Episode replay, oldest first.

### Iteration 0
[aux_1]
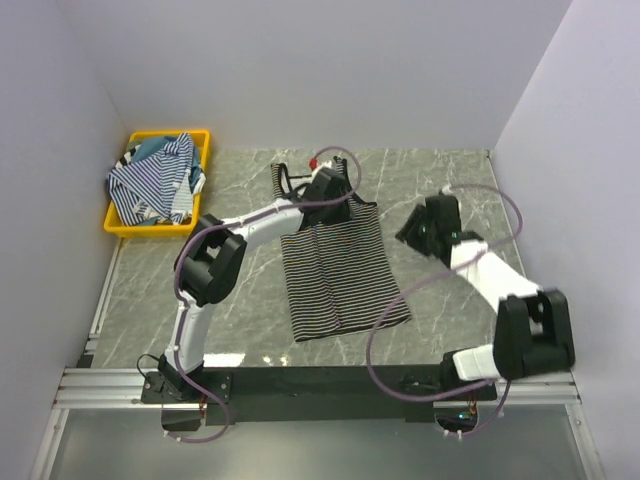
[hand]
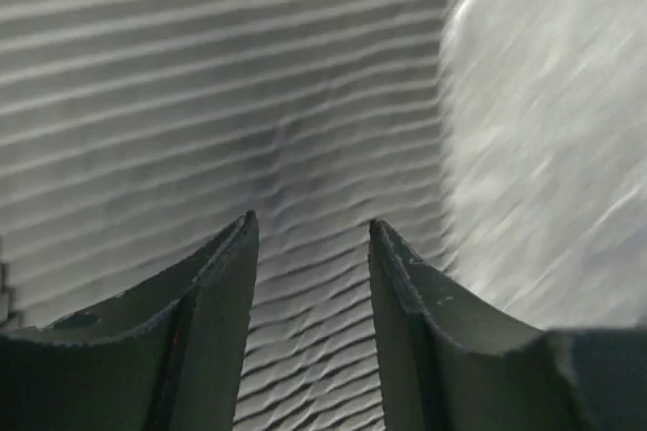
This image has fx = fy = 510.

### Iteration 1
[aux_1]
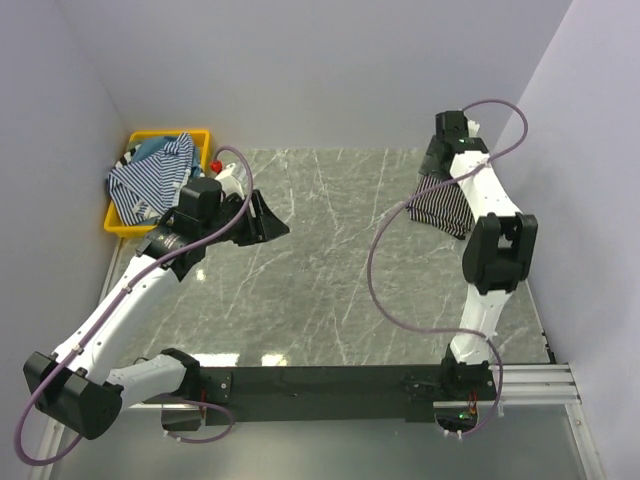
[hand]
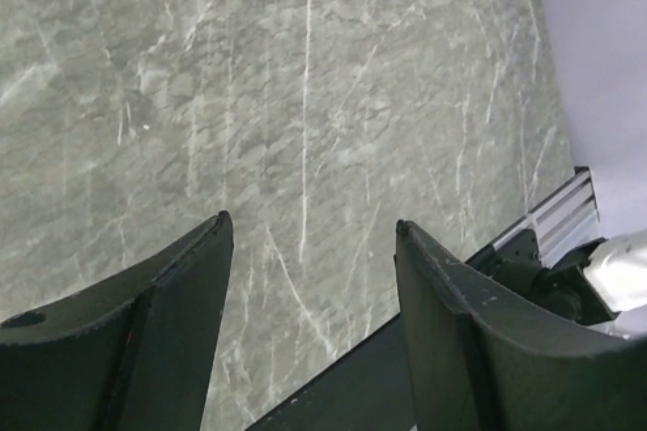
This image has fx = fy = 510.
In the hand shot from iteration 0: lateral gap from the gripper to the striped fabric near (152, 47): 6 cm to the left
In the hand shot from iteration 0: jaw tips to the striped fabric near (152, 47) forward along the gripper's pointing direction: 7 cm
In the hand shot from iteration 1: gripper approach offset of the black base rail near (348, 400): 6 cm
